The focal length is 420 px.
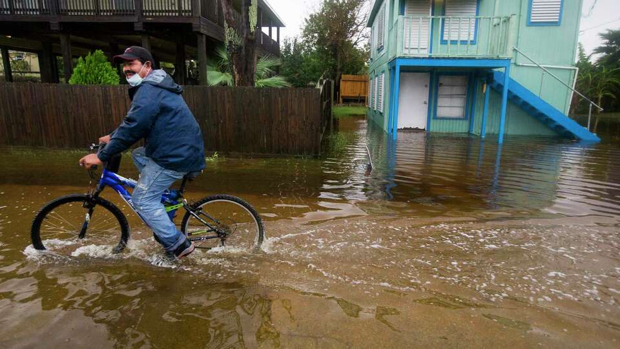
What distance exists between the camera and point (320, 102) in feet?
29.9

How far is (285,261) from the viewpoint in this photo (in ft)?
12.9

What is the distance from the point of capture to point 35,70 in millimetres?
32969

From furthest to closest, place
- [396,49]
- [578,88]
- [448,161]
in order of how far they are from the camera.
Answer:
[578,88], [396,49], [448,161]

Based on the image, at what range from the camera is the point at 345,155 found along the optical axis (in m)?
10.2

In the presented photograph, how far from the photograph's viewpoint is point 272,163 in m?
8.85

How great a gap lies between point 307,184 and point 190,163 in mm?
3634

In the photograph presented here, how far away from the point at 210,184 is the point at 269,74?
9.56 metres

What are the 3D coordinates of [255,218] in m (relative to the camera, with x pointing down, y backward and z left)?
(0.42, -4.05, 0.53)

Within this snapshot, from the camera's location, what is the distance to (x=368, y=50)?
31531 mm

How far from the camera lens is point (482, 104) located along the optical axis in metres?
15.4

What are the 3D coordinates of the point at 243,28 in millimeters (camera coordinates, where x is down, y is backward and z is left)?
(-3344, -9570, 1535)

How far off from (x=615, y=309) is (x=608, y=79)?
30.2m

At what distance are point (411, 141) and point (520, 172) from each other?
15.5 feet

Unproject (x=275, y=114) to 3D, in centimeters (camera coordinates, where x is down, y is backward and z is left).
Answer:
(-133, -920, 76)

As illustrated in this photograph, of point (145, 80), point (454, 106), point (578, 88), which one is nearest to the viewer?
point (145, 80)

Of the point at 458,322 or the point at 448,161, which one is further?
the point at 448,161

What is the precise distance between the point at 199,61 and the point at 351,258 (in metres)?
10.9

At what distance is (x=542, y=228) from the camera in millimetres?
4918

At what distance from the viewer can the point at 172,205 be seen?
3.85m

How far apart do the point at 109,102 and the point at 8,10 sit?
747cm

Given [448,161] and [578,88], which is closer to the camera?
[448,161]

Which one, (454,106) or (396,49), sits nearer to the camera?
(396,49)
